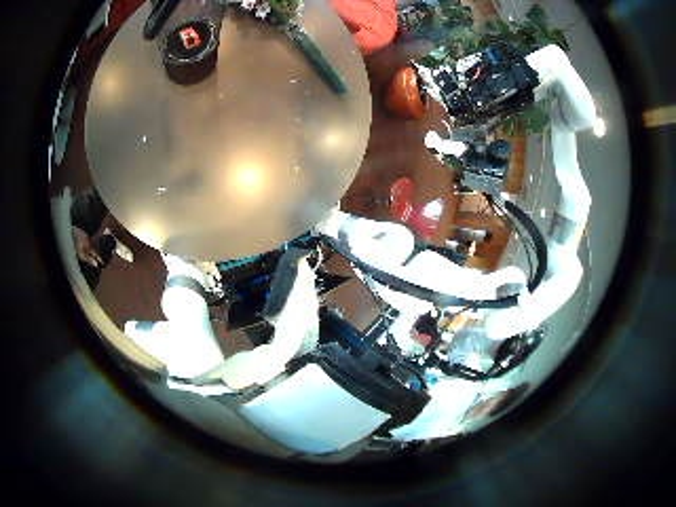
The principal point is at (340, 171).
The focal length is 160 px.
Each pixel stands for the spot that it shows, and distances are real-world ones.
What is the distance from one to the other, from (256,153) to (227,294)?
436 mm

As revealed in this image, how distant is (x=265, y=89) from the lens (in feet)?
1.109

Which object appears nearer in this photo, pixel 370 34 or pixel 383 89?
pixel 370 34

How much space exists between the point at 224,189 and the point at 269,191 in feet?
0.337

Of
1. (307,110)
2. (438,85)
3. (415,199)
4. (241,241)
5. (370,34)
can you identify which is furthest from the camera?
(415,199)

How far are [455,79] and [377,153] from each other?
1749 mm

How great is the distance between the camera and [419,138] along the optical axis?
2857mm

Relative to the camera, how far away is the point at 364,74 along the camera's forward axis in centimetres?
58.0

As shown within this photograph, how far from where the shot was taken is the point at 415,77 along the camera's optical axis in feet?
5.222

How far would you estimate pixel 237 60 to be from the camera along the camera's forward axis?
28.2cm

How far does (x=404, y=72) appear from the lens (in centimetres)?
159.2

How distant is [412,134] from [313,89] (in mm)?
2623

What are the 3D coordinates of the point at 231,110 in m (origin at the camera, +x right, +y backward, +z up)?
(-0.238, -0.292, 0.133)

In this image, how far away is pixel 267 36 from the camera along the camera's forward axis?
0.319 m

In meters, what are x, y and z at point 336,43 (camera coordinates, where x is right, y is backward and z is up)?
(-0.014, -0.479, 0.465)

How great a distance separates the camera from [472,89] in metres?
0.166

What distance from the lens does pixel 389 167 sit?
2118 millimetres

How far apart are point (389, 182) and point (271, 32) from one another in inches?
81.62

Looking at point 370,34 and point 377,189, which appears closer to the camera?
point 370,34

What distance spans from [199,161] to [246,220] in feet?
0.538

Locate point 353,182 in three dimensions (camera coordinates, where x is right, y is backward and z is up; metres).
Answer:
(0.135, -1.647, -0.114)

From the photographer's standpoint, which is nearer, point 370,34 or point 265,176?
point 265,176

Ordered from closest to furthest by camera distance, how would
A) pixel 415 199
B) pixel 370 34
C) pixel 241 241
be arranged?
pixel 241 241
pixel 370 34
pixel 415 199
